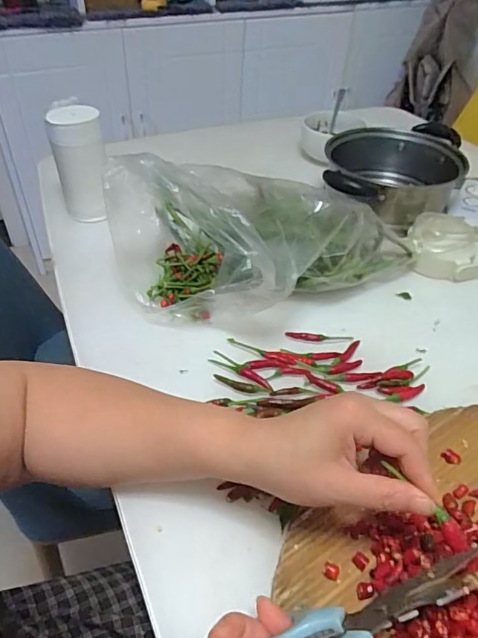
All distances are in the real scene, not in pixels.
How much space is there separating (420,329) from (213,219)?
0.262 metres

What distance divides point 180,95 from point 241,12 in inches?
11.82

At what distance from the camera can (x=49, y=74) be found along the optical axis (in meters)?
1.455

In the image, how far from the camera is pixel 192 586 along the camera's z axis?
33.4 centimetres

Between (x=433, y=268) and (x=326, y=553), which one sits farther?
(x=433, y=268)

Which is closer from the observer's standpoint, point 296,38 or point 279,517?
point 279,517

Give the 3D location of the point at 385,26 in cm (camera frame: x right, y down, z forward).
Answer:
(49.5, -98.0, 178.3)

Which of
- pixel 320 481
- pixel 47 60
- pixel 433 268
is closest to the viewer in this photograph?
pixel 320 481

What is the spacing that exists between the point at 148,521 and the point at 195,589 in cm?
6.3

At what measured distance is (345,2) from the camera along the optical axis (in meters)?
1.714

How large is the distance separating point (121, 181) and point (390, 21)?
1649mm

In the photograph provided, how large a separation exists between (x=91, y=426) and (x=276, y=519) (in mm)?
160

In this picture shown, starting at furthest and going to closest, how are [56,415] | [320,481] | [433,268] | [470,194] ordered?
[470,194] → [433,268] → [56,415] → [320,481]

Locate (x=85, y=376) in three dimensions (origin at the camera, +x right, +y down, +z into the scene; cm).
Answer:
(-12.7, 4.9, 39.7)

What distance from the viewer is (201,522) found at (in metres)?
0.370

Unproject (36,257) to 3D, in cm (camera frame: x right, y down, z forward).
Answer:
(-77.3, -22.3, 186.8)

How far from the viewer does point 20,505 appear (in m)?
0.660

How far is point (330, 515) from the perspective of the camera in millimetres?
361

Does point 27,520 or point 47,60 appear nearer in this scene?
point 27,520

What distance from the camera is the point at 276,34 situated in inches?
66.27

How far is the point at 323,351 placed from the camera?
0.515 metres

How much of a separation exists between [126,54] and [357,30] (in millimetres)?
802

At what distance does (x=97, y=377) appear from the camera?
40.0 centimetres
